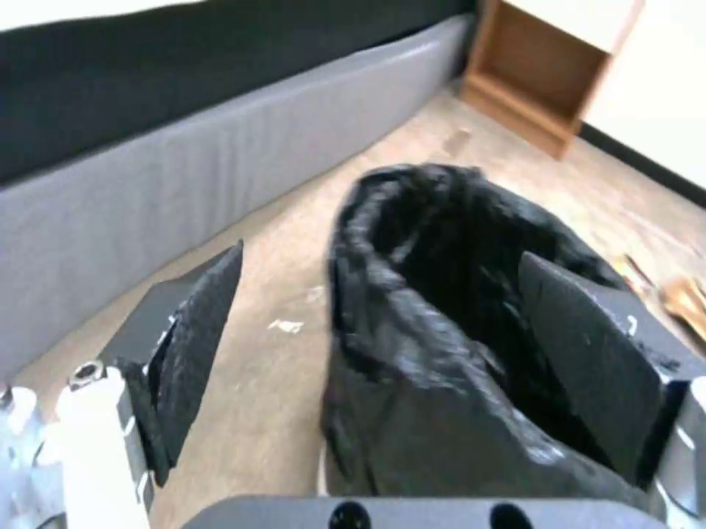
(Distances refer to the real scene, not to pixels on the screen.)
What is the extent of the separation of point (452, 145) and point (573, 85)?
644 mm

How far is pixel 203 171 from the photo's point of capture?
51.5 cm

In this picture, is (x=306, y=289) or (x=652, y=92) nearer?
(x=306, y=289)

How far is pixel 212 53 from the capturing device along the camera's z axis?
44.1 centimetres

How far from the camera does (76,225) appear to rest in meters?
0.40

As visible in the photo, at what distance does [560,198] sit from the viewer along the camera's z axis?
1.01 m

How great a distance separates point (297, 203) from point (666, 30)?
1.39m

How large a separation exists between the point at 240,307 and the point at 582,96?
1341mm

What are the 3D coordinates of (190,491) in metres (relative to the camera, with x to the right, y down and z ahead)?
(-0.170, 0.180, 0.377)

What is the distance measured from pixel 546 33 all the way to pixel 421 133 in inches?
27.62

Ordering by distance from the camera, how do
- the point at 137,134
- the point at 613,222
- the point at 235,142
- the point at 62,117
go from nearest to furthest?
the point at 62,117 → the point at 137,134 → the point at 235,142 → the point at 613,222

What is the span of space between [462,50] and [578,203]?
0.55 m

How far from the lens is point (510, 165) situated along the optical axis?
3.396 feet

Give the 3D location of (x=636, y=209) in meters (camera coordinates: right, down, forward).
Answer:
(0.897, -0.130, 1.119)

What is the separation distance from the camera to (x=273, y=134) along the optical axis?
594mm

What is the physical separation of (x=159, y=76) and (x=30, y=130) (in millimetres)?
127

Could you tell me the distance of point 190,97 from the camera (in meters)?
0.45

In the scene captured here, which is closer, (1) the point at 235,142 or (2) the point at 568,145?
(1) the point at 235,142

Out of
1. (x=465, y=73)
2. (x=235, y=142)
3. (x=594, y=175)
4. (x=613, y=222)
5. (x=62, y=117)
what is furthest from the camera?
(x=465, y=73)

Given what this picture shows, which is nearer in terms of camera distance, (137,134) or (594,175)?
(137,134)

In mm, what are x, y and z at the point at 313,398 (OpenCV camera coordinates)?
(-49, 131, 468)

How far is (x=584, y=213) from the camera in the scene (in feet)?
3.28

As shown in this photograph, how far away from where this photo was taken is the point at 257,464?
406 mm
